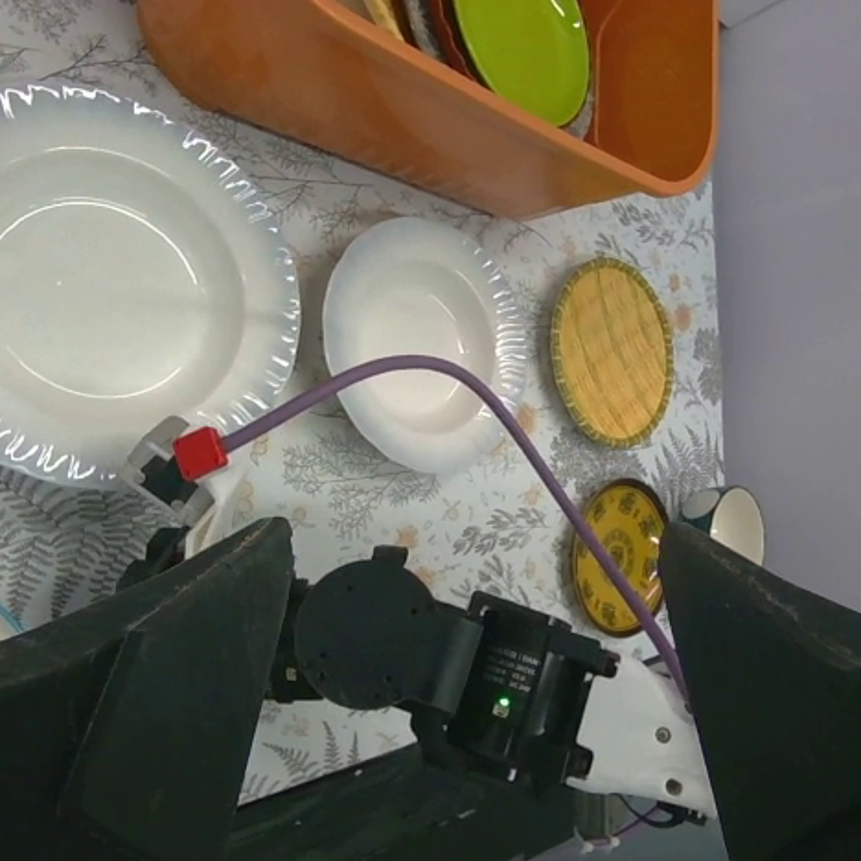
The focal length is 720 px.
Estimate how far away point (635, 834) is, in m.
0.709
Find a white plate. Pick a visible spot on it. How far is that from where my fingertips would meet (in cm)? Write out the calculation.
Where the fingertips would meet: at (473, 535), depth: about 14.9 cm
White plate: at (100, 267), depth: about 39.5 cm
Forward = object depth - fingertip depth = 39.5 - 14.9 = 24.6 cm
Right of the fingertips: about -20.8 cm
Down from the fingertips: about -11.8 cm
Distance = sqrt(forward^2 + right^2 + down^2) = sqrt(24.6^2 + (-20.8)^2 + (-11.8)^2) = 34.3 cm
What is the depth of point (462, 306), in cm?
55.5
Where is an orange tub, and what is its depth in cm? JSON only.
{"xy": [300, 68], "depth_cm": 37.1}
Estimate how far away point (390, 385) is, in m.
0.521
